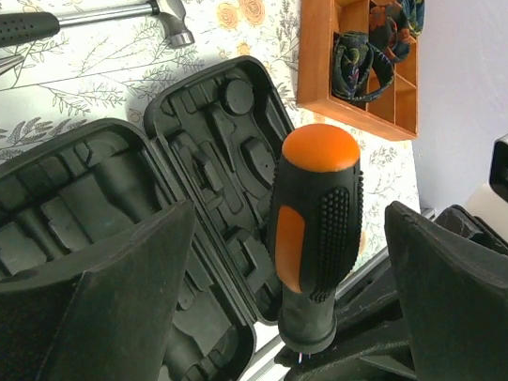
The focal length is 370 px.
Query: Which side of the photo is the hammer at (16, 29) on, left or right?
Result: left
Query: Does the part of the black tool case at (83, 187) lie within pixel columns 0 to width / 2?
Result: yes
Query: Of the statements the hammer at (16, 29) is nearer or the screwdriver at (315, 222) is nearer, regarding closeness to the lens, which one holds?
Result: the screwdriver is nearer
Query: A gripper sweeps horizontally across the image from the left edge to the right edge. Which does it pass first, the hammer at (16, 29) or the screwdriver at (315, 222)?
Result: the hammer
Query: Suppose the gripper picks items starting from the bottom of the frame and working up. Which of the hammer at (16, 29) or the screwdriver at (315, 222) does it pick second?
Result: the hammer
